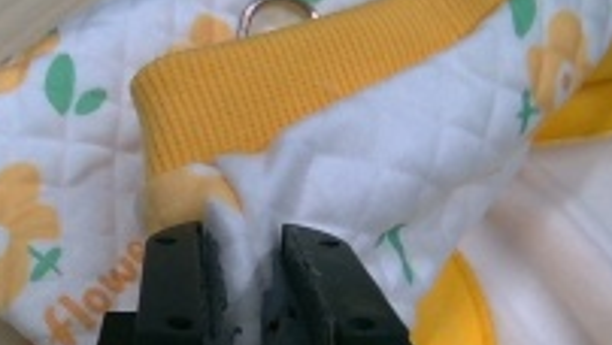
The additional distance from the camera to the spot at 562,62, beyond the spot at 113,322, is 0.066 meters.
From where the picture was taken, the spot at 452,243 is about 0.139 meters away.
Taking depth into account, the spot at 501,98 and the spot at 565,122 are 0.087 meters apart.
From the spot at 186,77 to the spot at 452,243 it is 0.064 meters.
